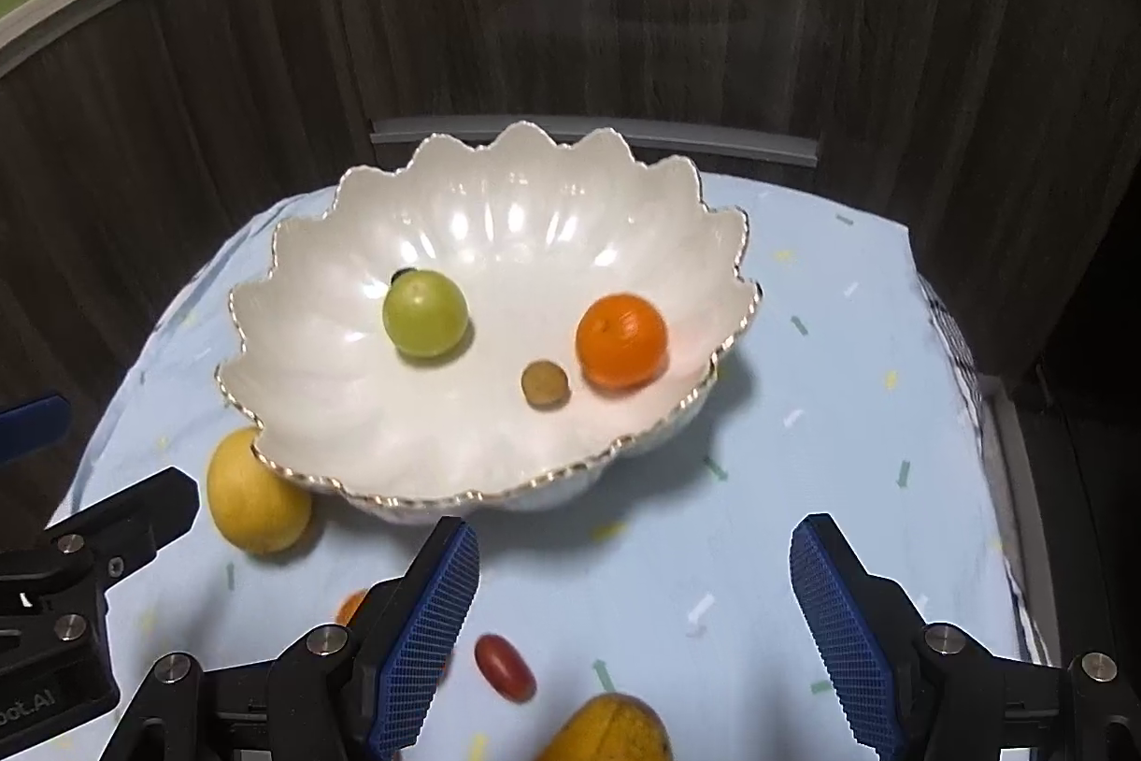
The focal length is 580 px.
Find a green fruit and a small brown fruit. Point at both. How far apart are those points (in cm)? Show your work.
Green fruit: pixel (425, 313), depth: about 28.8 cm
Small brown fruit: pixel (544, 384), depth: about 28.2 cm
Difference across the image: about 7.5 cm
Depth difference = 28.8 - 28.2 = 0.6 cm
Straight-line distance = sqrt(difference across the image^2 + depth difference^2) = sqrt(7.5^2 + 0.6^2) = 7.5 cm
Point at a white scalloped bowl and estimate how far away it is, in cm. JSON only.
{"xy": [326, 448], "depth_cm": 25.2}
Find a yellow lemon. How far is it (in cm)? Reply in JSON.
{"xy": [255, 494], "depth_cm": 21.1}
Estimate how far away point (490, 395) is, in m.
0.297
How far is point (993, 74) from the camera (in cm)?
48.1
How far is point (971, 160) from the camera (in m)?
0.568
